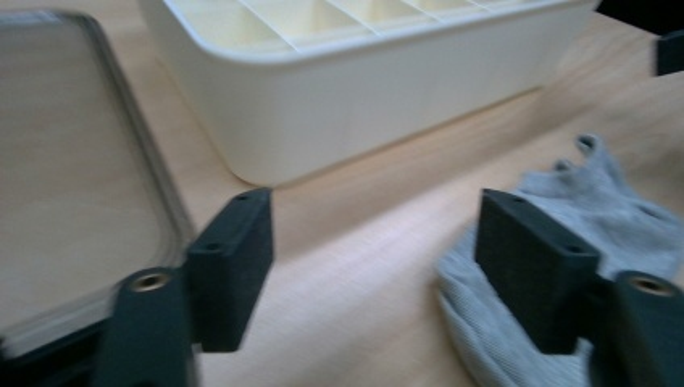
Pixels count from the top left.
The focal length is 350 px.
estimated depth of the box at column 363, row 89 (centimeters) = 16
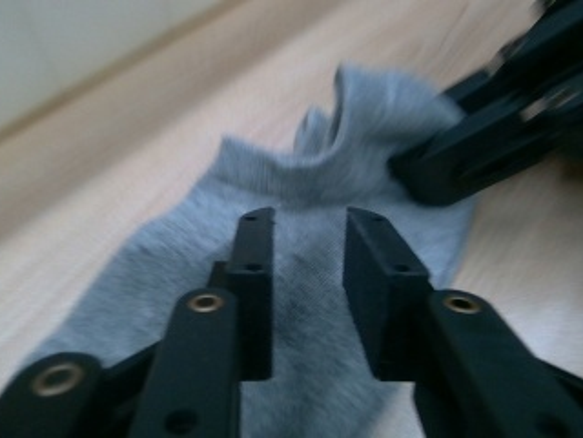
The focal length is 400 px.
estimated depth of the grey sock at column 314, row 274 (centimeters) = 11
